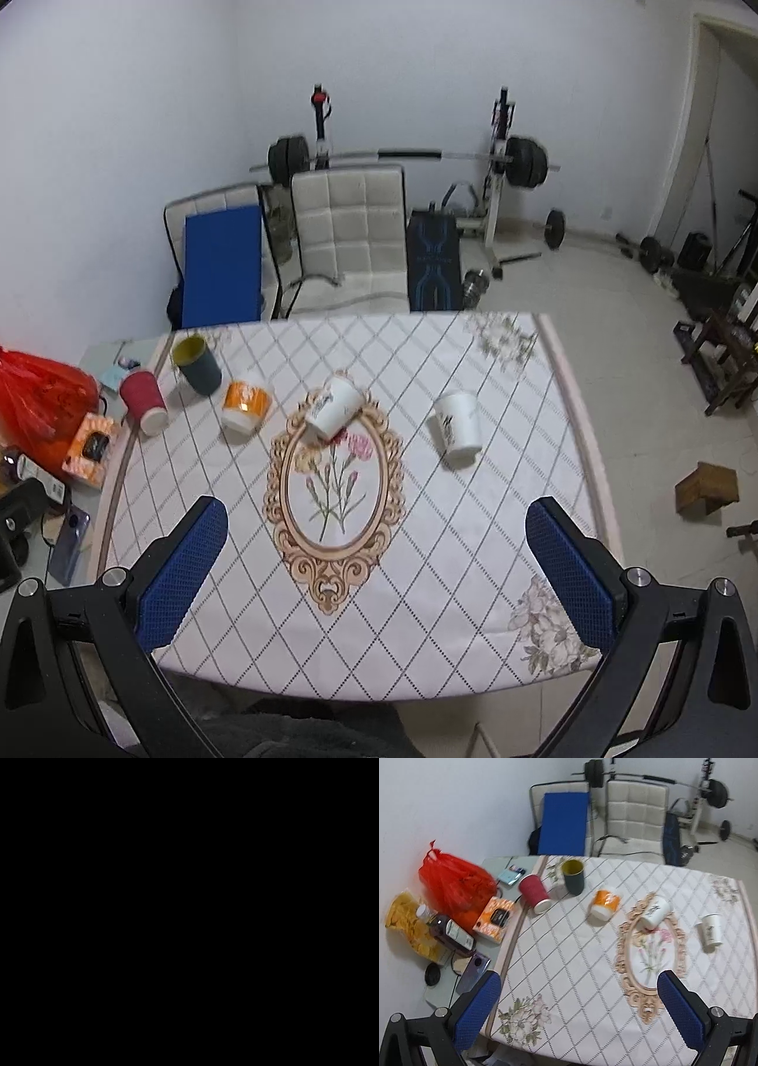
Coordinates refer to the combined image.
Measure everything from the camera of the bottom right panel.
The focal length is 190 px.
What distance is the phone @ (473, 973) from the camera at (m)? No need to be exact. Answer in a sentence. The camera is 0.51 meters from the phone @ (473, 973).
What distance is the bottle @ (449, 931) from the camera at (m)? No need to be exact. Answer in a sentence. The camera is 0.44 meters from the bottle @ (449, 931).
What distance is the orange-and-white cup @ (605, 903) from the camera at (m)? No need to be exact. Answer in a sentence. The camera is 0.51 meters from the orange-and-white cup @ (605, 903).
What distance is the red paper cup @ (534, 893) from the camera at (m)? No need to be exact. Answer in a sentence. The camera is 0.56 meters from the red paper cup @ (534, 893).
